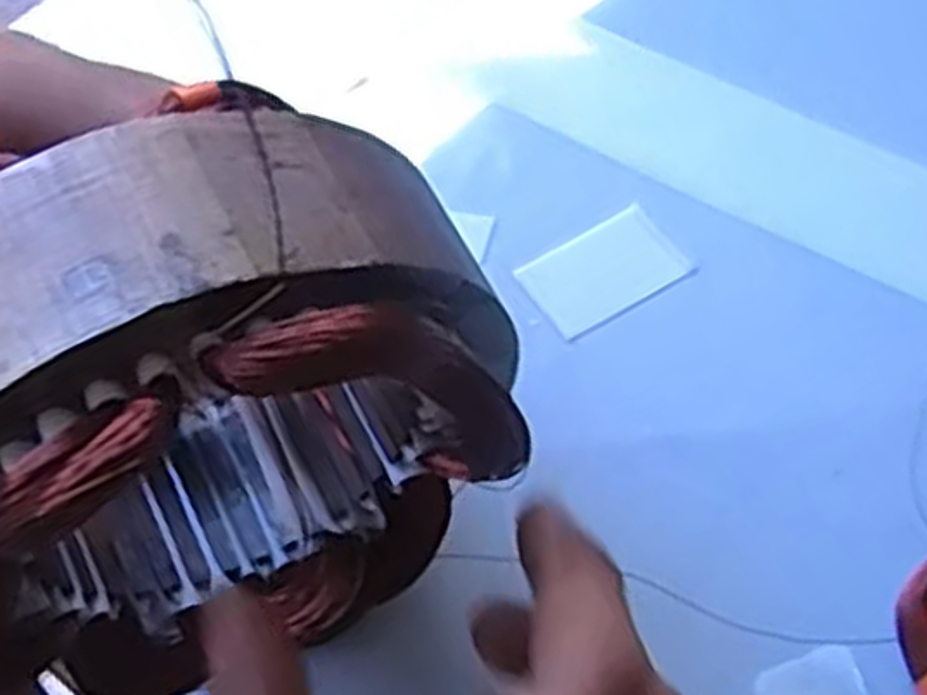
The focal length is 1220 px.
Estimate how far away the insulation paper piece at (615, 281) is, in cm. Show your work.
Opposite edges: (537, 309), (667, 236)
True size ≈ 4.2 cm
Size in pixels = sqrt((667 - 537)^2 + (309 - 236)^2) = 149 px
Distance from the camera = focal length * true size / size in pixels = 1220 * 4.2 / 149 = 34.4 cm
